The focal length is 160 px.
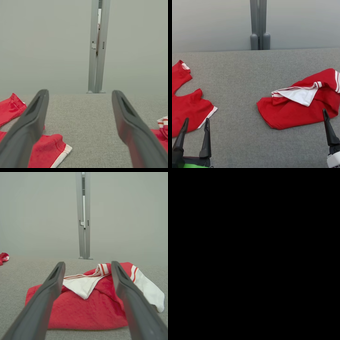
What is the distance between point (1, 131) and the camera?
0.324m

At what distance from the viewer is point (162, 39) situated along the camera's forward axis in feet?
2.687

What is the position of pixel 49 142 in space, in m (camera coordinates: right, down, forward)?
(-0.060, 0.102, 0.271)

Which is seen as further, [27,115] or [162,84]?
[162,84]

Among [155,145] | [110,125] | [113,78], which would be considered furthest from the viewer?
[113,78]

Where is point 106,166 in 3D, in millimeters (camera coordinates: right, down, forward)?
(39, 141, 268)

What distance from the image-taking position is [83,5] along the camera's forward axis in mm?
714

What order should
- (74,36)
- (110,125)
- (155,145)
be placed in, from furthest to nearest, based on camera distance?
(74,36), (110,125), (155,145)

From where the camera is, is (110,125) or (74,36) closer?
(110,125)

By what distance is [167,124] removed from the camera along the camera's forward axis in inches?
12.73

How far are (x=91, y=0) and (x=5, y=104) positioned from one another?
22.58 inches

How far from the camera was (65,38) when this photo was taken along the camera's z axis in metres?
0.753

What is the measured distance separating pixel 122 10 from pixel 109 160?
0.675m

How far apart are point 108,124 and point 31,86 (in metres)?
0.559

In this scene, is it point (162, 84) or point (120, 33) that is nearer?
point (120, 33)

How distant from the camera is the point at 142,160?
2.62 inches

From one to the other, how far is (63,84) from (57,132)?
507mm

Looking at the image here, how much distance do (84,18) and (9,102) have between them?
51.0cm

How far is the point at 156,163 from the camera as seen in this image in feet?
0.205

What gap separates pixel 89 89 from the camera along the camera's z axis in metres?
0.865

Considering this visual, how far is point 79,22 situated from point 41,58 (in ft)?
0.820

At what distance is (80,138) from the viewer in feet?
1.066

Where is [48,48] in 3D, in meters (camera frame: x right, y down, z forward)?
(-0.168, -0.171, 0.758)
